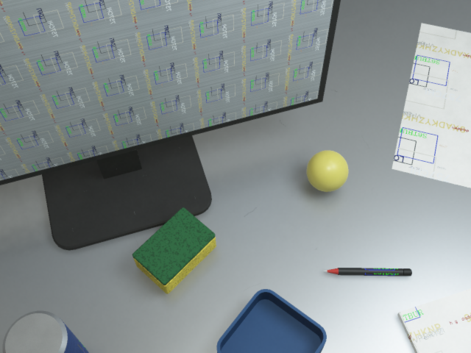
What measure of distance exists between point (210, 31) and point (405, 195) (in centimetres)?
36.9

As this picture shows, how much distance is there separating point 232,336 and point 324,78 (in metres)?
0.348

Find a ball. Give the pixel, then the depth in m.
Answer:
[327,170], 0.792 m

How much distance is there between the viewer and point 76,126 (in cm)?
71.1

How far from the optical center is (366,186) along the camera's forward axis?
83.9 cm

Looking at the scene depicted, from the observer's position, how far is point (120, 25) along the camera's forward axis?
602 millimetres

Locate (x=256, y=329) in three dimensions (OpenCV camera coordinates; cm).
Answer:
(2.6, 18.7, 73.5)

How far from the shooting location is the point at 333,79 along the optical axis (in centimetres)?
93.8

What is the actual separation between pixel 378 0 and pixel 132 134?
52.4 cm

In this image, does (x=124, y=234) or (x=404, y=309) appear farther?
(x=124, y=234)

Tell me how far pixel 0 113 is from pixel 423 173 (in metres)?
0.561

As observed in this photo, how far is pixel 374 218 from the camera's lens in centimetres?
81.3

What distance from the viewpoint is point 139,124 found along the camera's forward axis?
745 mm

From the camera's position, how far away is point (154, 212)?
811 millimetres

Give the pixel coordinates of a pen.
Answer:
(371, 271)

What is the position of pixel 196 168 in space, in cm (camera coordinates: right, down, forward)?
(-5.6, -1.1, 84.6)

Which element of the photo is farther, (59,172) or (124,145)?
(59,172)

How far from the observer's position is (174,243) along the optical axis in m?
0.757
